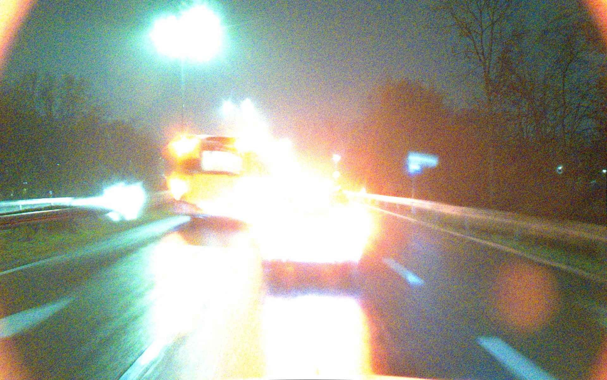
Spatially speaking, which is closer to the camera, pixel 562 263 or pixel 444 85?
pixel 562 263

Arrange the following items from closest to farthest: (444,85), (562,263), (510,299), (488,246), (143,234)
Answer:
(510,299)
(562,263)
(488,246)
(143,234)
(444,85)

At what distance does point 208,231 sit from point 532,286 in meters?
11.9

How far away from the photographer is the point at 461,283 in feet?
27.8

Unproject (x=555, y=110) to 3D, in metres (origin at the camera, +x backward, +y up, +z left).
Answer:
(-32.77, 4.66, -15.87)

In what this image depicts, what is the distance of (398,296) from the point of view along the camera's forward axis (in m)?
7.34

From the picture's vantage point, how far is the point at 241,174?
17.9 m

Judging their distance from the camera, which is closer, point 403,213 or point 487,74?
point 403,213

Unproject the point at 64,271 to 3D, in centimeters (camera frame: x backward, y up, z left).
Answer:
(-879, -138, 421)

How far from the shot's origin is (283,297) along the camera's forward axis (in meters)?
7.59

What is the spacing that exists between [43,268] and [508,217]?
460 inches

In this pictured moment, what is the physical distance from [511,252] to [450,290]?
525cm

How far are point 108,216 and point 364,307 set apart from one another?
13.4 meters

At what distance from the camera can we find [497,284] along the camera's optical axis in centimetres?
813

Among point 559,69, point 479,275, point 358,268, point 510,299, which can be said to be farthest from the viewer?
point 559,69

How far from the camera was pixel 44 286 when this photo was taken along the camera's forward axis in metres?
7.59

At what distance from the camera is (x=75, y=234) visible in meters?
14.0

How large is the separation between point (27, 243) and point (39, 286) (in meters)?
4.84

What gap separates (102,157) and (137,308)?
1918 inches

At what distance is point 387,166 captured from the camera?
28.0 metres

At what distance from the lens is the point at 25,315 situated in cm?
592

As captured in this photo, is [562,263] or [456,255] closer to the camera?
[562,263]

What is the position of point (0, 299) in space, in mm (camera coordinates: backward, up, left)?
(-6615, -1389, 3991)
